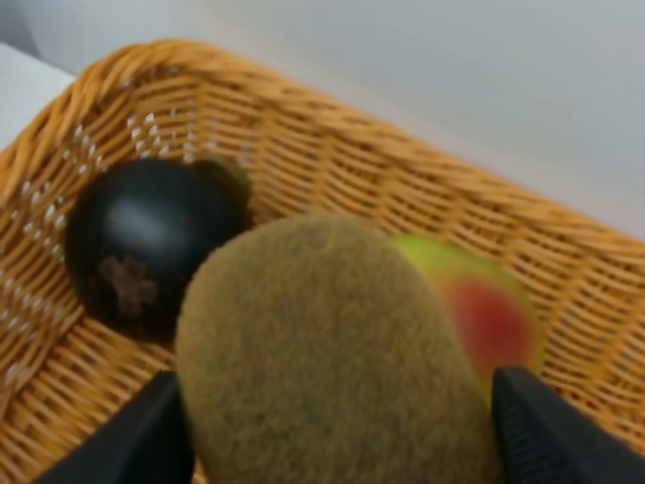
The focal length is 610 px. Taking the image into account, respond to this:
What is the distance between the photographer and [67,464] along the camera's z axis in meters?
0.088

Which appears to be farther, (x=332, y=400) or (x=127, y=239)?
(x=127, y=239)

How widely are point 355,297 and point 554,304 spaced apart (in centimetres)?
15.0

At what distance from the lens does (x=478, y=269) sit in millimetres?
194

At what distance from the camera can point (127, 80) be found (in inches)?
8.44

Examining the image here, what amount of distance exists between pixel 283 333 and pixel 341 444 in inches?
0.78

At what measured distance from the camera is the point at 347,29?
23.3cm

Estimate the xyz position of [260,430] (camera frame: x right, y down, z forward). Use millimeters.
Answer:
(-10, 30, 98)

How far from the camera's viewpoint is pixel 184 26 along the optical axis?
0.262 m

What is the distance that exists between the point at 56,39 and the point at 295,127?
0.142 m

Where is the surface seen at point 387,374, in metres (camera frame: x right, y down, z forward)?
(0.010, 0.022, 0.102)

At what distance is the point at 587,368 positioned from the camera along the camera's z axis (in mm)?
242

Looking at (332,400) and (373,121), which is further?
(373,121)

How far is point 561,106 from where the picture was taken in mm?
223

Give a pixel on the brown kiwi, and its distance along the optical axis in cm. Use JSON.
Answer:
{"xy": [323, 342], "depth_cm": 10.3}

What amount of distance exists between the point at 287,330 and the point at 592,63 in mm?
159

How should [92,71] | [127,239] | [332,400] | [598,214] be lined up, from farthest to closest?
1. [598,214]
2. [92,71]
3. [127,239]
4. [332,400]

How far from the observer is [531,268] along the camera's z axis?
226mm

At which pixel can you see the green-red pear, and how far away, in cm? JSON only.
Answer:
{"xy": [473, 304], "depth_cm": 18.3}
